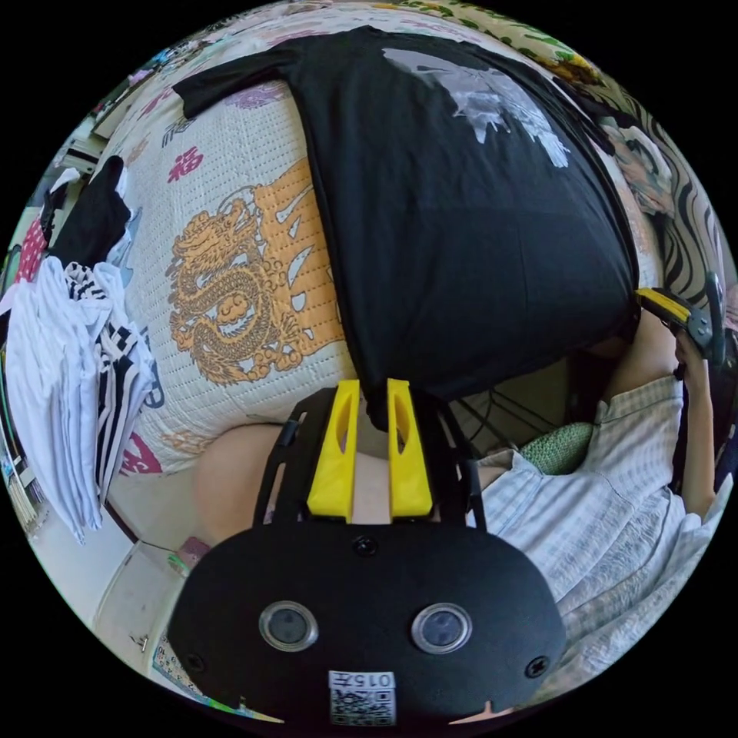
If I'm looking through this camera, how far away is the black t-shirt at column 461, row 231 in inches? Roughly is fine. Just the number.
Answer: 7
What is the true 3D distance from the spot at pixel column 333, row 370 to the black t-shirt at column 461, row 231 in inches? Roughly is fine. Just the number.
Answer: 8
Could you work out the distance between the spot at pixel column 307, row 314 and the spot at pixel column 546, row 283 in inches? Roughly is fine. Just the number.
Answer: 11
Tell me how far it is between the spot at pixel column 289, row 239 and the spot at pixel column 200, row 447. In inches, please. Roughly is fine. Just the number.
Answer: 12
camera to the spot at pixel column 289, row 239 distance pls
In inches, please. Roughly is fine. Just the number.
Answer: 7
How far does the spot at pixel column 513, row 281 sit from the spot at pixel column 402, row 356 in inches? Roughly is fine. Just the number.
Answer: 6
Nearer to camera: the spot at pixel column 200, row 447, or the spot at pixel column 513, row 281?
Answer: spot at pixel column 513, row 281
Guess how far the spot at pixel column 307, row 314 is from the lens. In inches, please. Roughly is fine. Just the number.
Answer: 8
